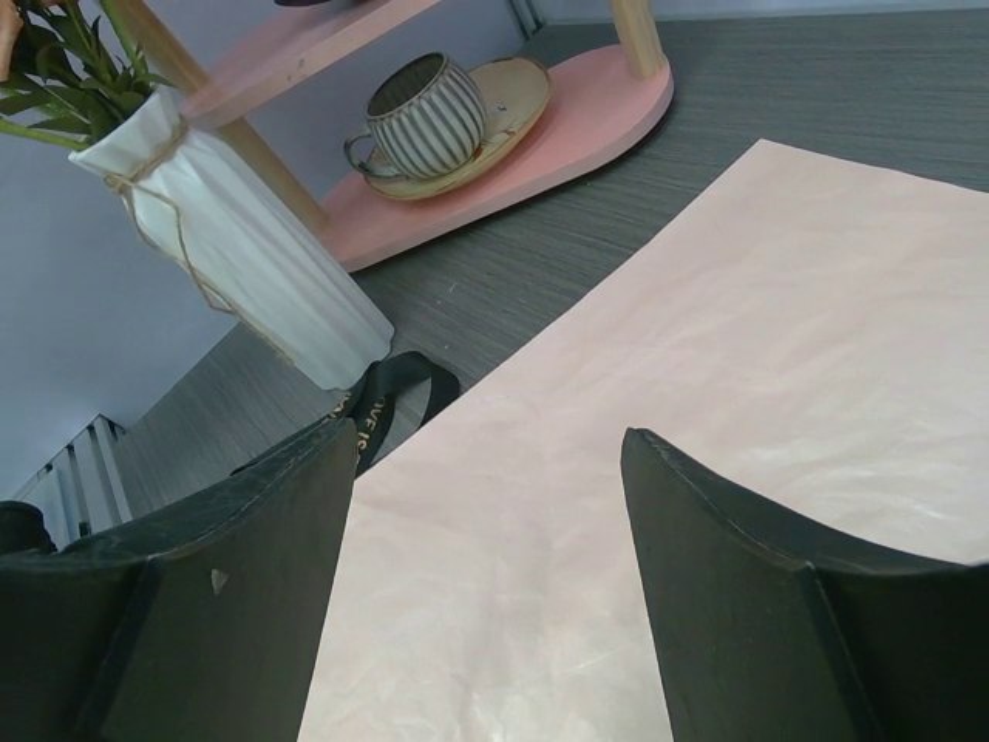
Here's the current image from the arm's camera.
If a pointer landed on the white vase when it was meant for the striped cup, which direction would correct it, right or left? Answer in JSON.

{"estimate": "right"}

If you ran np.flipud on the photo, which side would the white vase appear on, left or right? Answer in JSON.

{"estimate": "left"}

